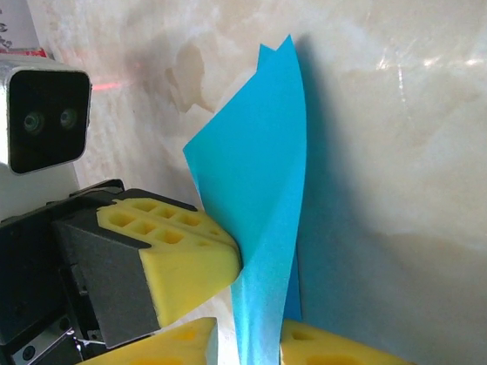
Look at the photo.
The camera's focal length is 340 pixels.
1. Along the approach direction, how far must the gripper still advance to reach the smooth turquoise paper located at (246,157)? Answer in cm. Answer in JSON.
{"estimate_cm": 4.4}
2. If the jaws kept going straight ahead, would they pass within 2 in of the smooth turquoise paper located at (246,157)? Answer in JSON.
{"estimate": true}
